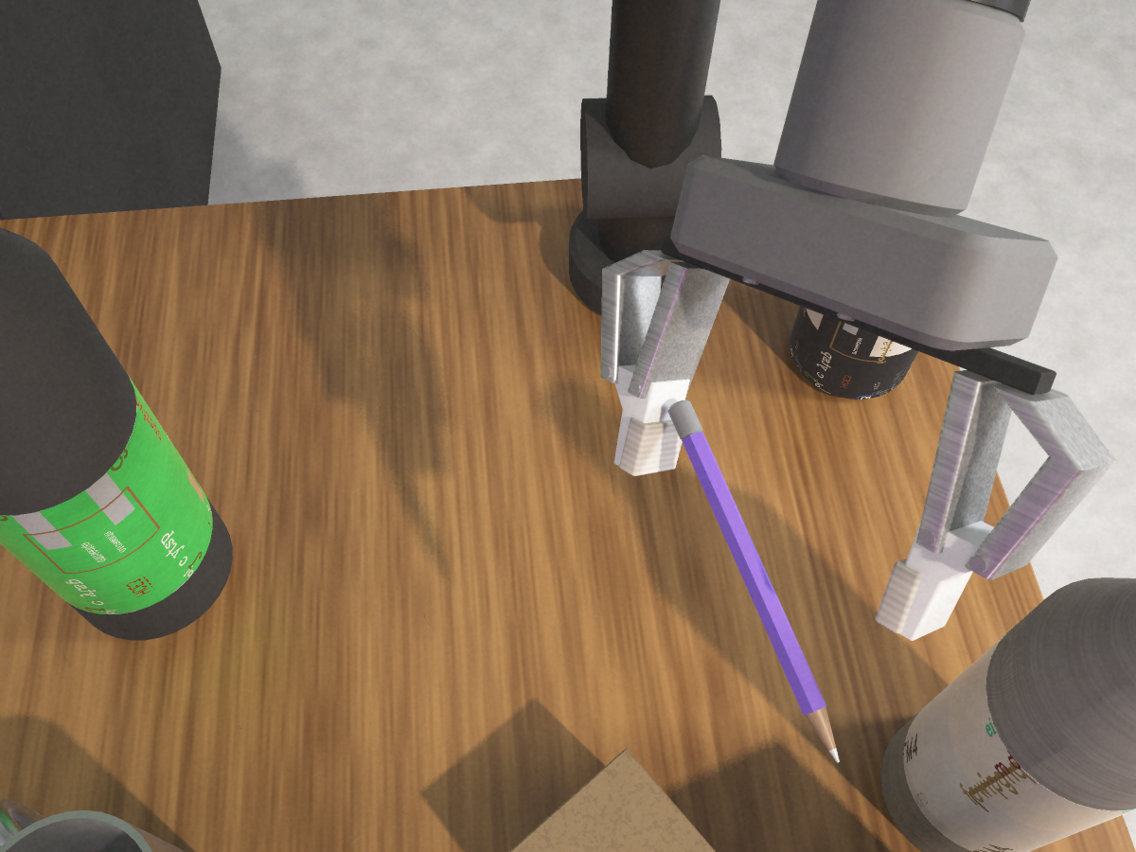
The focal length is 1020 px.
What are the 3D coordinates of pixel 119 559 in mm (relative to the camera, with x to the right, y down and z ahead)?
(-210, 63, 479)

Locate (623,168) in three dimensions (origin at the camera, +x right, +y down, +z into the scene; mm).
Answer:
(31, -143, 569)

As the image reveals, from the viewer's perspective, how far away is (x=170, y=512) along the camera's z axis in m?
0.493

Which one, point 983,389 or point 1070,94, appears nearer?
point 983,389

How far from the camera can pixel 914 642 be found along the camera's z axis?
560 millimetres

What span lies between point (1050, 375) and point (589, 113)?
36.7 cm

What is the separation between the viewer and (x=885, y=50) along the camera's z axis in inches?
10.18

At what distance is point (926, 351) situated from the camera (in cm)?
28.1

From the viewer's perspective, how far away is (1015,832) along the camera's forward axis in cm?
42.4

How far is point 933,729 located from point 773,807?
105mm

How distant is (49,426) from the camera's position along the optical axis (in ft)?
1.287

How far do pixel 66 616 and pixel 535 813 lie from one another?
0.279m

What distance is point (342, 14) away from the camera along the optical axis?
76.07 inches

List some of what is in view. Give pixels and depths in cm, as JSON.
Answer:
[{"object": "pencil", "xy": [753, 572], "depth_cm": 33.3}]

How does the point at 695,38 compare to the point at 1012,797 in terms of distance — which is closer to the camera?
the point at 1012,797

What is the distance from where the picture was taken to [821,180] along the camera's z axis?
274 mm

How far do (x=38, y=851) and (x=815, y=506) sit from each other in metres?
0.426

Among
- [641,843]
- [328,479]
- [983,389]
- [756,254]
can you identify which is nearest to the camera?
[983,389]
